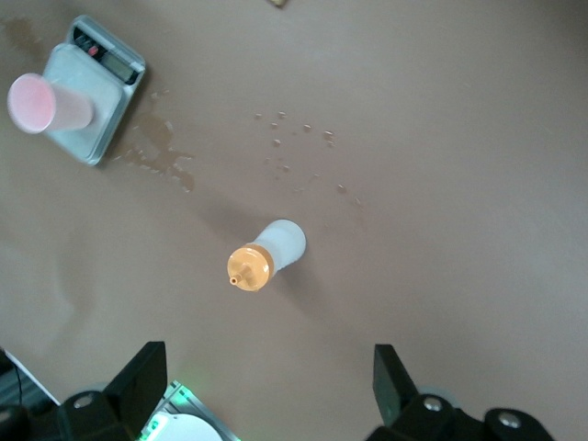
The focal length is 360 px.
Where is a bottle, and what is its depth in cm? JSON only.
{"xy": [280, 243], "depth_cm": 47.6}
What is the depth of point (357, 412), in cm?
59.1
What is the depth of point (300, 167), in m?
0.546
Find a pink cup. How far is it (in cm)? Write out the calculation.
Pixel: (41, 106)
Opposite edges: (38, 132), (58, 85)
Apparent span = √((58 - 38)² + (132 - 85)²) = 51 px
True span ≈ 7.4 cm
Distance = focal length · true span / apparent span = 360 · 7.4 / 51 = 52.2 cm
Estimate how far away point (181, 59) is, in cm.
56.3
